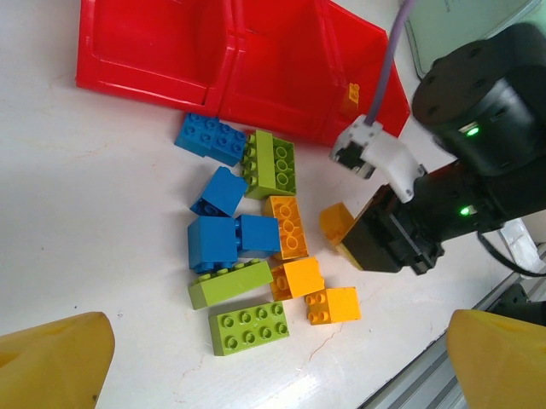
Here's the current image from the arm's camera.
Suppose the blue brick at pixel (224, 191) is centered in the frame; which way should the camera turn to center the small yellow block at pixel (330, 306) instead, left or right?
Right
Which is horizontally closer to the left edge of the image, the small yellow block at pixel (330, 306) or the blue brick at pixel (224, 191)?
The blue brick
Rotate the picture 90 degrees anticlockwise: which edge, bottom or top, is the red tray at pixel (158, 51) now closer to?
Bottom
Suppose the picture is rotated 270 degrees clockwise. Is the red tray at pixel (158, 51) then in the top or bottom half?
Bottom
